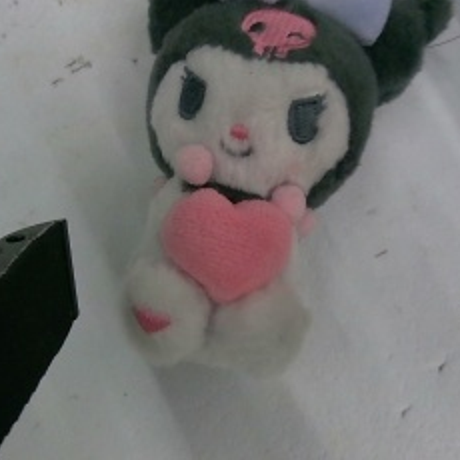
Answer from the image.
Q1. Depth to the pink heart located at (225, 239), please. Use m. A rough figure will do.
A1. 0.10 meters from the camera.

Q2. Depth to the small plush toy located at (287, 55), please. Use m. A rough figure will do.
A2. 0.10 meters from the camera.

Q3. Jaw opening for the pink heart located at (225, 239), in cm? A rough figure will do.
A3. It measures about 3 centimeters.

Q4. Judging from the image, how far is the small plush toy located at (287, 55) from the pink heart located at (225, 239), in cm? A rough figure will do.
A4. Roughly 5 centimeters.

